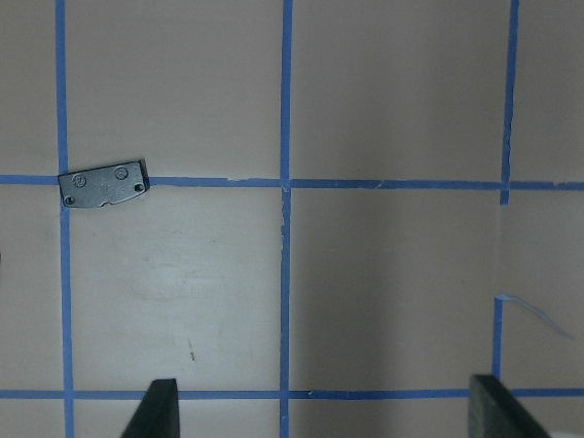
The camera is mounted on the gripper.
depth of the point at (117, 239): 51.3 centimeters.
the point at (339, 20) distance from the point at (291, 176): 17.1 centimeters.
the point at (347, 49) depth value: 49.9 centimeters.
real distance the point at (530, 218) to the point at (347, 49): 27.1 centimeters.
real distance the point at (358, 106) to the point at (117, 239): 29.5 centimeters.
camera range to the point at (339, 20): 49.6 centimeters.
